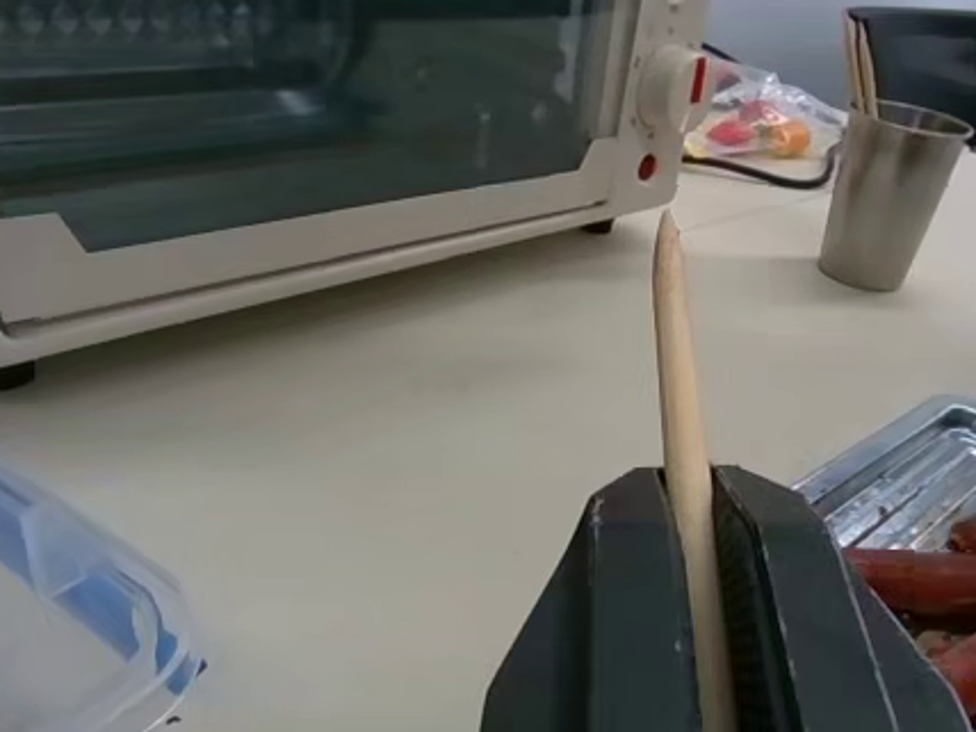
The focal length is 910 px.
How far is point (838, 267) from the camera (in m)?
0.507
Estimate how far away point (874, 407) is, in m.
0.385
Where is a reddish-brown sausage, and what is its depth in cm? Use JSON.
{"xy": [933, 587], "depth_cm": 25.8}
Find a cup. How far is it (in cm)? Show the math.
Pixel: (899, 153)
Opposite edges: (839, 279), (919, 107)
Size in pixels = sqrt((919 - 839)**2 + (279 - 107)**2) = 190 px
True size ~ 10.5 cm
Distance = focal length * true size / size in pixels = 910 * 10.5 / 190 = 50.3 cm
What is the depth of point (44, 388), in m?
0.301
